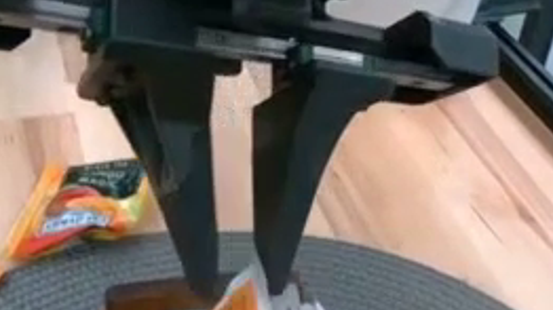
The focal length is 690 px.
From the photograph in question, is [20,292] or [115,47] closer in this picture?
[115,47]

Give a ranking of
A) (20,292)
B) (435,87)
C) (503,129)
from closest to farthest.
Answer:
1. (435,87)
2. (20,292)
3. (503,129)

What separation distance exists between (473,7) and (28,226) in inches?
12.32

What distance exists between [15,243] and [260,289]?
0.169 meters

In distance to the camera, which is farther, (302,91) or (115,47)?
(302,91)

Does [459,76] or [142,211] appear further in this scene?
[142,211]

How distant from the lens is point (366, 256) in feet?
1.148

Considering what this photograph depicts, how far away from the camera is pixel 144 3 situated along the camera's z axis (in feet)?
0.660

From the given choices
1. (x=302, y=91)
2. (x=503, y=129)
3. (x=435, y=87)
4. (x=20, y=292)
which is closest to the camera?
(x=302, y=91)

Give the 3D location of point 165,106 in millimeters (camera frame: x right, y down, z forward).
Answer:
(-30, -13, 206)

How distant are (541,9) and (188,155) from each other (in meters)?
0.428

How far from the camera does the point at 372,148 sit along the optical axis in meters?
0.423

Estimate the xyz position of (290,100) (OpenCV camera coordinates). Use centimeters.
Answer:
(0.6, -1.8, 23.4)

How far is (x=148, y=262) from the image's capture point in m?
0.342

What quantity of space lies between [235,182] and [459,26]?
185 millimetres

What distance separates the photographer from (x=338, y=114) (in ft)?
0.738

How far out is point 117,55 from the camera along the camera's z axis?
19.6 centimetres

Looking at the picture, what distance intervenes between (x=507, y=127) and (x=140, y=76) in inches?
12.19

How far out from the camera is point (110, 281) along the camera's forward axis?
0.333 m

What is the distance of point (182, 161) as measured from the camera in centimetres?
21.0

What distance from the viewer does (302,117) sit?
0.223 m

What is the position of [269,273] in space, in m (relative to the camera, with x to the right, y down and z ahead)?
(-0.002, 0.039, 0.225)

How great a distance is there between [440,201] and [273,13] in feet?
0.680
